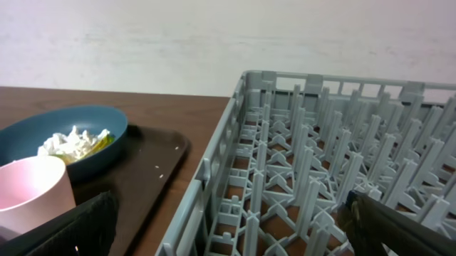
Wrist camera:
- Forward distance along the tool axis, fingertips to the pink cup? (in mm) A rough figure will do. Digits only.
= 86
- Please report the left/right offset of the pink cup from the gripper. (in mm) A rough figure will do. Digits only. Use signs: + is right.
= -169
